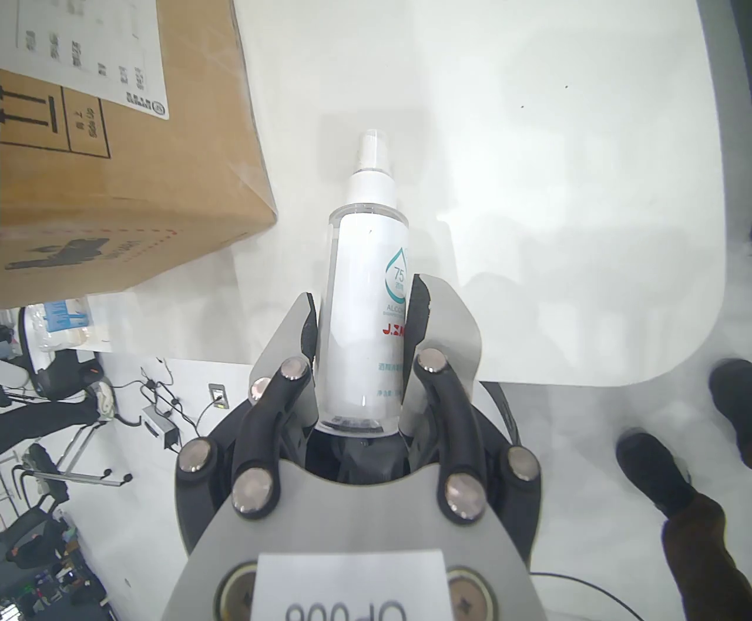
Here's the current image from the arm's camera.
### Roughly how far is the bottle at pixel (x=361, y=317) from the box at pixel (x=113, y=194) in the actual scene in millimetres?
121

### What's the actual width across the bottle at pixel (x=361, y=317) in millimetres?
33

### Find the depth of the box at pixel (x=113, y=194). (Unit: millimetres)
117

